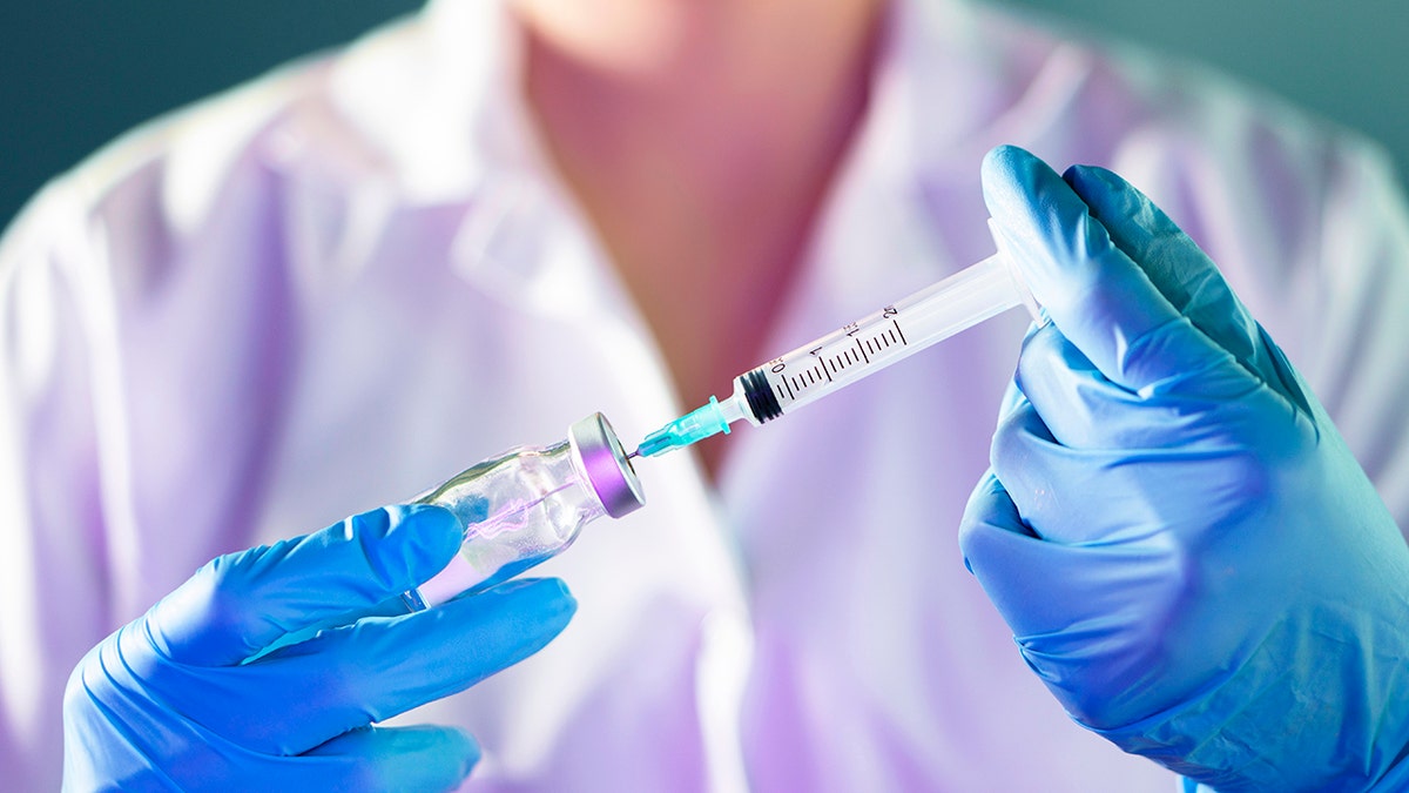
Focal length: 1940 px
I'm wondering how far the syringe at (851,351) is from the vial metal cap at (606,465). 5.6 cm
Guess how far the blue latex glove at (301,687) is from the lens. 36.1 cm
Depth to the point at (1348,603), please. 34.6 cm
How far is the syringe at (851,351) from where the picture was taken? 37.9 cm
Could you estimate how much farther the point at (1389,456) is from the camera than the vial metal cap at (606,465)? 11.2 cm
